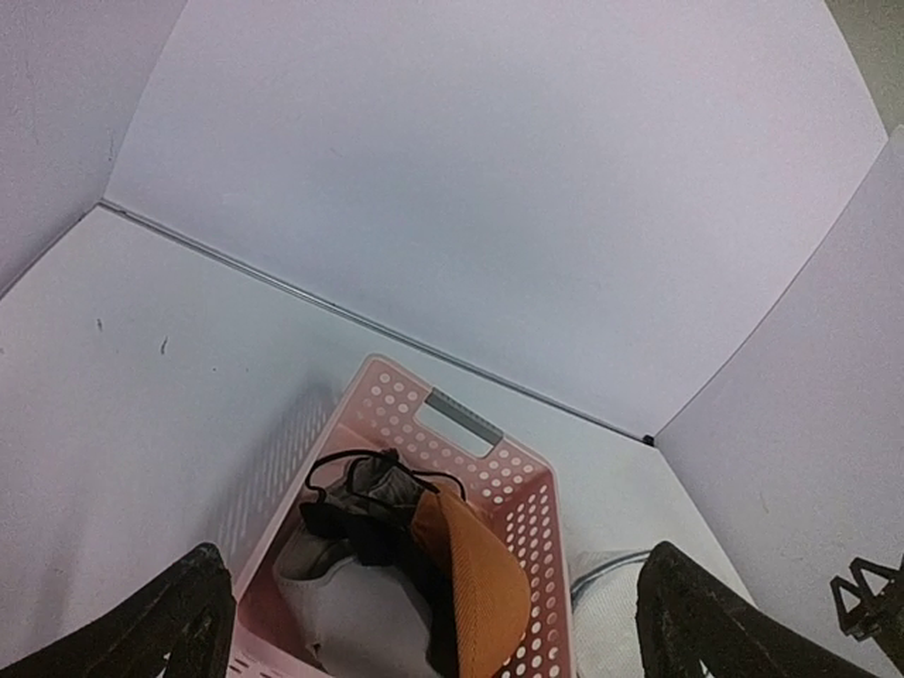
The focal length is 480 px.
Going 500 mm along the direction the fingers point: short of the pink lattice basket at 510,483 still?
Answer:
No
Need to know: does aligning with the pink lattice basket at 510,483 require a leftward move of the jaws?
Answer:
No
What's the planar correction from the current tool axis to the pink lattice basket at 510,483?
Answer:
Right: 69 mm, down: 238 mm
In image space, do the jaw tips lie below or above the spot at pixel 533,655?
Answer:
Above
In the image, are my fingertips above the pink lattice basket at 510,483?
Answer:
No
